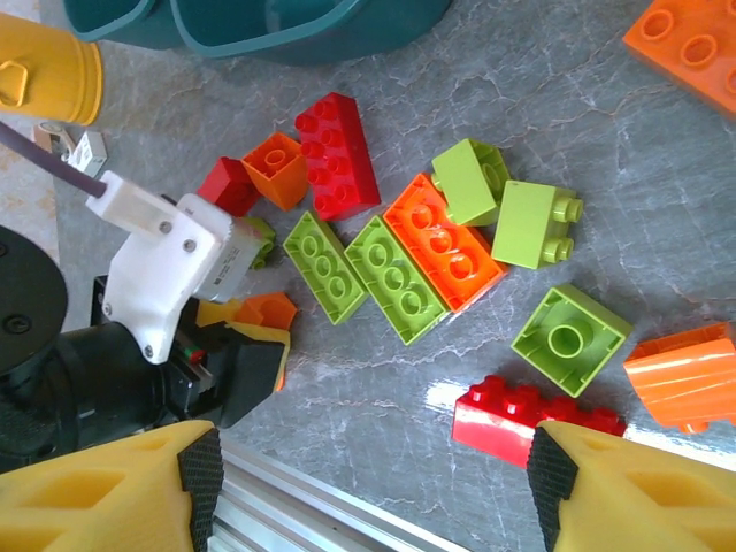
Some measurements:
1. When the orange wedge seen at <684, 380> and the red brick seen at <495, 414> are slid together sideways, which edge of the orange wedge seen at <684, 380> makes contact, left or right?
left
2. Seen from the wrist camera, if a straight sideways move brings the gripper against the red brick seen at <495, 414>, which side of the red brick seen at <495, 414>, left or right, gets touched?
left
